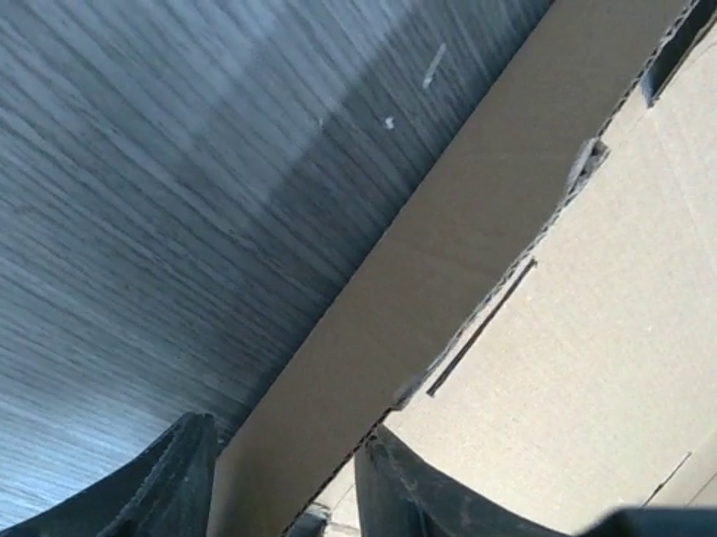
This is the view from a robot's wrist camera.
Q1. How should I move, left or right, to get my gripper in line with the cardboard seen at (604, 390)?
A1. right

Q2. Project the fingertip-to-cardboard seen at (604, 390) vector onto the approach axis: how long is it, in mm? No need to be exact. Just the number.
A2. 77

